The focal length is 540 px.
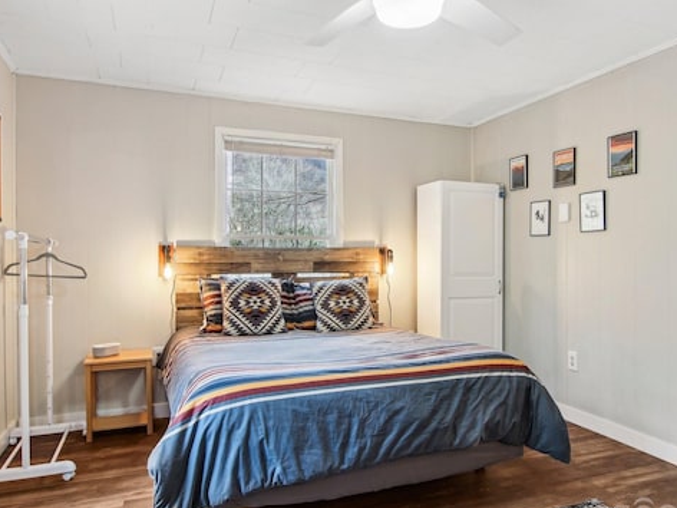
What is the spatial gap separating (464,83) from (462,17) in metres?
1.58

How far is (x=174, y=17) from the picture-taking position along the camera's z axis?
2.90 metres

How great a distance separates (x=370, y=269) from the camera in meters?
4.55

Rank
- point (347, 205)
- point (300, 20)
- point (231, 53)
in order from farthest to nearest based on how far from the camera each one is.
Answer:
point (347, 205) → point (231, 53) → point (300, 20)

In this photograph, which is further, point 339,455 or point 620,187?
point 620,187

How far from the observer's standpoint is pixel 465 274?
4.38 metres

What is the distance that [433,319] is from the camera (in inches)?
172

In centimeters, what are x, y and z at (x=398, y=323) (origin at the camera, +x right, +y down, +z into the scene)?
(53, 61, 470)

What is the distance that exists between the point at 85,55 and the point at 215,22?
3.52 ft

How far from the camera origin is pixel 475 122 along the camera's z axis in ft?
15.9

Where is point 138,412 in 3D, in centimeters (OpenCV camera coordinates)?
(-138, 110, 388)

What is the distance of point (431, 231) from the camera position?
14.7 ft

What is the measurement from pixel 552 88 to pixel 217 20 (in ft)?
7.90

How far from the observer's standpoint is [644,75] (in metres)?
3.13

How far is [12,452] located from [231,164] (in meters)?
2.38

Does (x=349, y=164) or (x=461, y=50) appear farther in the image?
(x=349, y=164)

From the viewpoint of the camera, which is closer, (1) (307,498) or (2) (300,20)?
(1) (307,498)

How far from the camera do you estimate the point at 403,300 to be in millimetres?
4718

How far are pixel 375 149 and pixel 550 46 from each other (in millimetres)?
1869

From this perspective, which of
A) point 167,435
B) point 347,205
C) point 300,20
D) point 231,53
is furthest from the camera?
point 347,205

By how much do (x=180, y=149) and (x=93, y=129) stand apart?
58 cm

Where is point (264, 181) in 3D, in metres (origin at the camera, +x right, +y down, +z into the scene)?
(-0.59, -0.59, 4.41)

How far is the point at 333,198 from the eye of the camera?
457 centimetres
